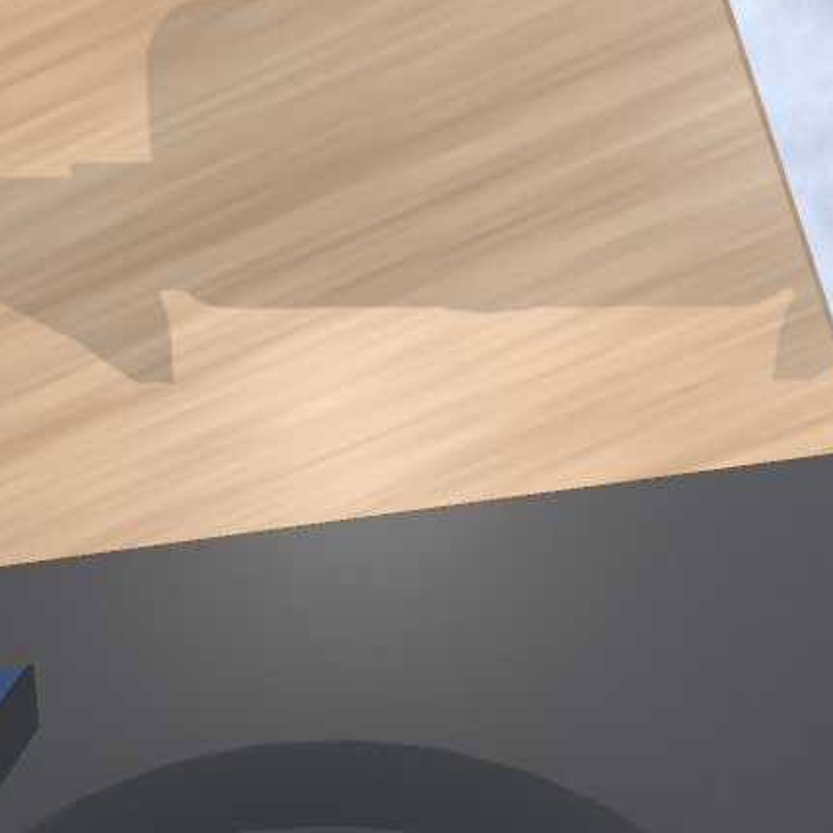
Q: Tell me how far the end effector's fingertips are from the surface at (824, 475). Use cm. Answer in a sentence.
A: The surface at (824, 475) is 10.9cm away.
